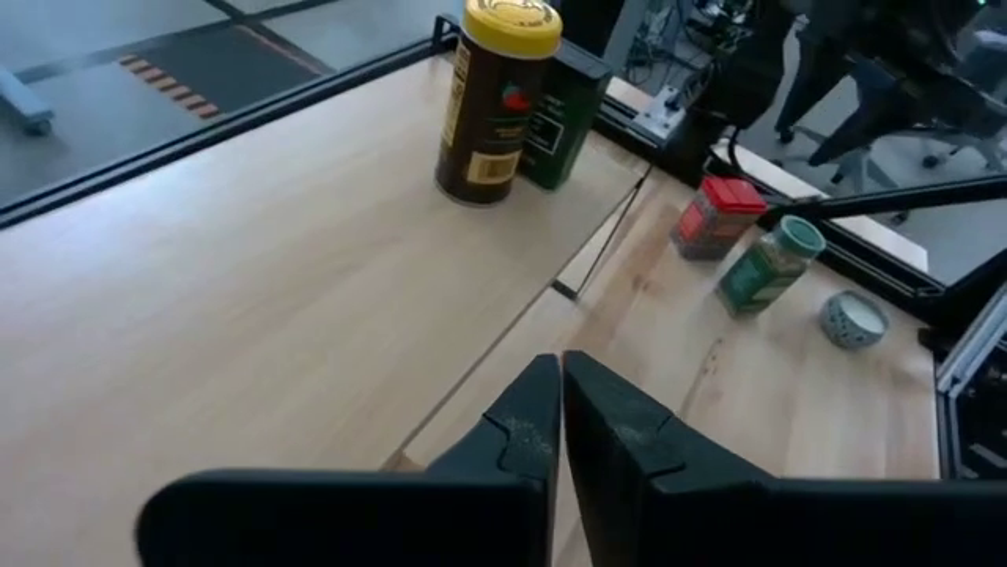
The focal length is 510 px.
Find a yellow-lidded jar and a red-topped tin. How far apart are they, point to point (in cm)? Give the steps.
Yellow-lidded jar: pixel (512, 29), depth ~ 23.9 cm
Red-topped tin: pixel (732, 196), depth ~ 52.3 cm
Gap across the image ~ 23.1 cm
Depth gap = 52.3 - 23.9 = 28.4 cm
Straight-line distance = sqrt(gap across the image**2 + depth gap**2) = sqrt(23.1**2 + 28.4**2) = 36.6 cm
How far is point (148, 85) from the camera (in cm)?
166.3
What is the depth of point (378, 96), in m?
0.358
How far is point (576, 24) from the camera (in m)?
2.244
